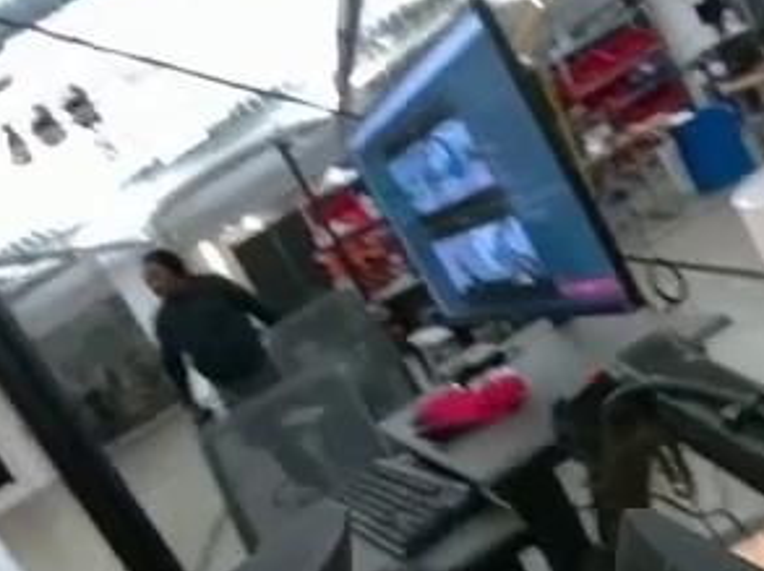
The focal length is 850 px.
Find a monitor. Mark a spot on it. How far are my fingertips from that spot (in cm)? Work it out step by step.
Where the fingertips would meet: pixel (490, 543), depth: about 10.9 cm
Monitor: pixel (462, 157), depth: about 120.8 cm
Forward = object depth - fingertip depth = 120.8 - 10.9 = 109.9 cm
Right of the fingertips: about 6.8 cm
Down from the fingertips: about -36.3 cm
Distance = sqrt(forward^2 + right^2 + down^2) = sqrt(109.9^2 + 6.8^2 + (-36.3)^2) = 115.9 cm
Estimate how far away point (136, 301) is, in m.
5.290
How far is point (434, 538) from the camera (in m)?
1.270
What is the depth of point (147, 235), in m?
5.228
